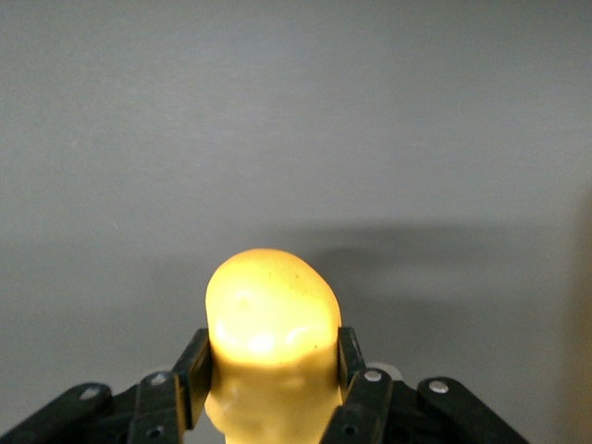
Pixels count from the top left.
Quick one: depth of the point at [39, 177]? Reply in plain English.
Around 0.238 m.
how far the point at [390, 384] from the point at [67, 110]
Reply in plain English.
~0.249 m
Of the two, the point at [390, 384] and the point at [108, 339], which is closest to the camera? Reply in plain English.
Should be the point at [390, 384].
Depth estimate for the point at [263, 365], please. Reply in plain English.
It's 0.129 m away.
